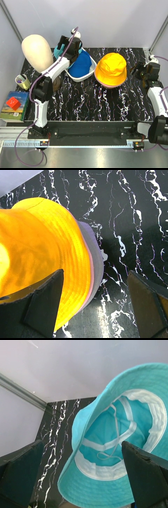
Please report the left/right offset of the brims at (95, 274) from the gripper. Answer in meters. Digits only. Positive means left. -0.001
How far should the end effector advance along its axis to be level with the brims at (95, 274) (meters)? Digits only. 0.044
